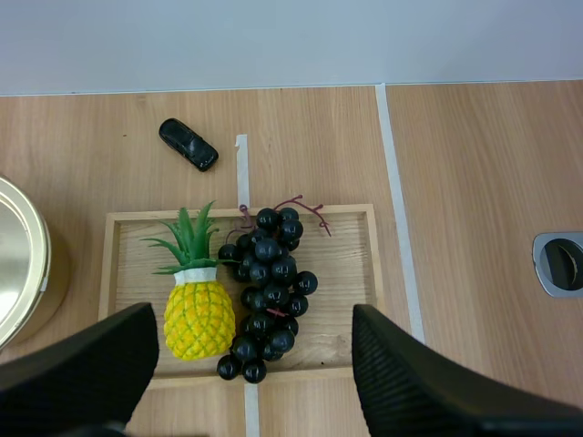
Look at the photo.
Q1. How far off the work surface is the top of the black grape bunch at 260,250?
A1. Approximately 6.9 cm

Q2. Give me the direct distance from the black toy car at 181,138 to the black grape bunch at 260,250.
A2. Approximately 15.9 cm

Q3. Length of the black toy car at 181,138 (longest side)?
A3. Approximately 6.8 cm

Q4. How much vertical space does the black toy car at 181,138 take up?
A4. Approximately 2.2 cm

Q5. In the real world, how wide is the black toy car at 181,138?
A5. Approximately 2.7 cm

